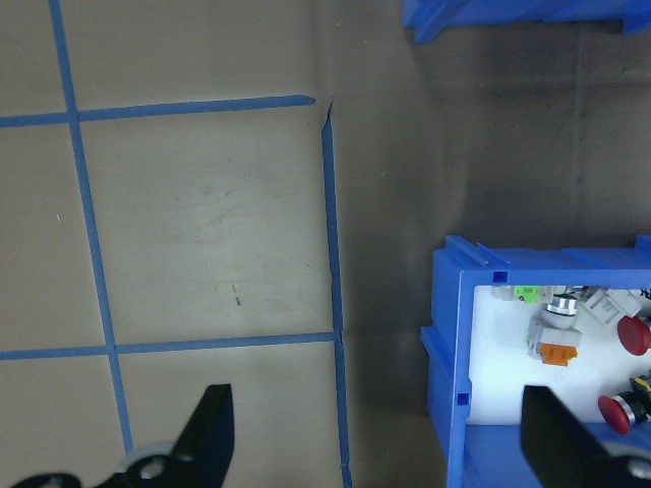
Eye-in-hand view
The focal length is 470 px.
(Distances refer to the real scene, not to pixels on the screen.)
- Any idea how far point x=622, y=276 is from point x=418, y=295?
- 19.1 cm
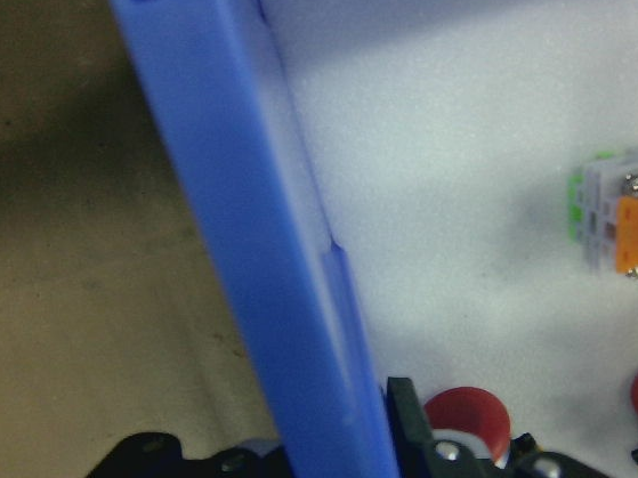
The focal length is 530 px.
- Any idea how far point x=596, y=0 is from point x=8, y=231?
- 21.3 cm
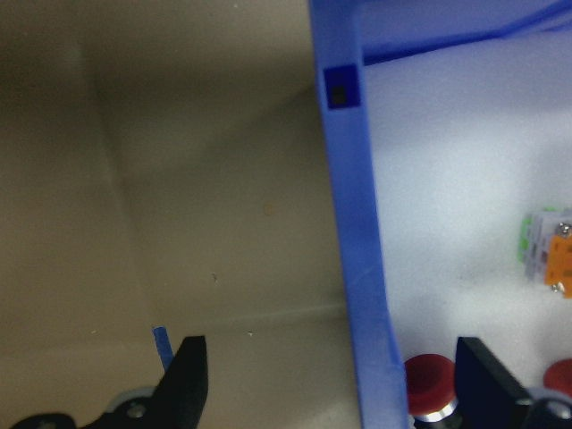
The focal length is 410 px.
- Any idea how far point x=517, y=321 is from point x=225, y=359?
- 18.2 cm
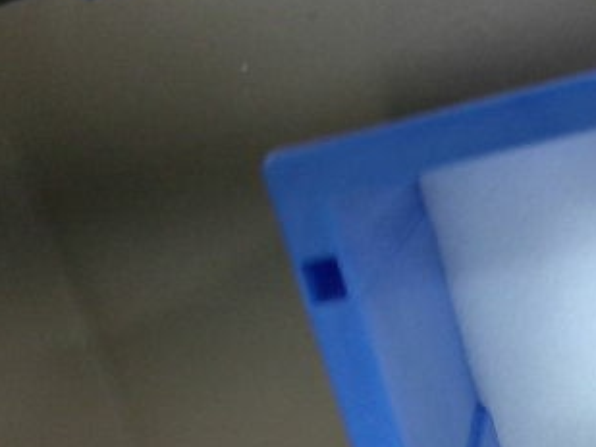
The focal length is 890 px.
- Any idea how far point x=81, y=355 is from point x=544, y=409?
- 18.5 cm
